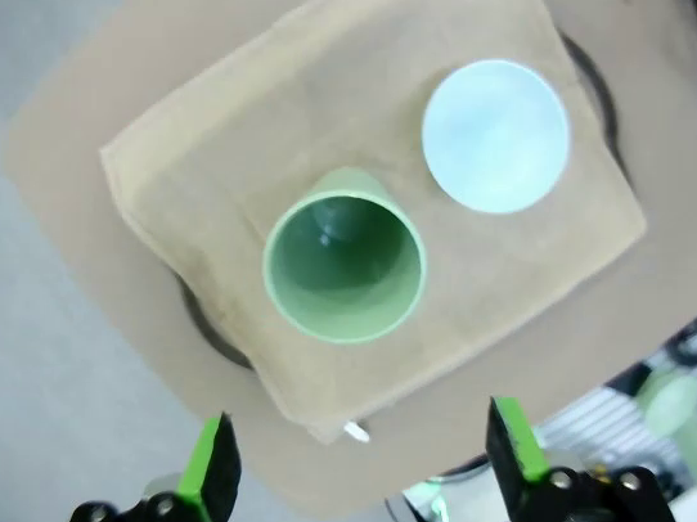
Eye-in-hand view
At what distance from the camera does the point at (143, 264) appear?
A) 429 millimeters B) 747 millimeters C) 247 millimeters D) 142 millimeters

A)

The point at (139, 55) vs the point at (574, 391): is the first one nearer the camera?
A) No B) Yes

B)

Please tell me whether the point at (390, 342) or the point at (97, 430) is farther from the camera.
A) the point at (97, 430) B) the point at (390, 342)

A)

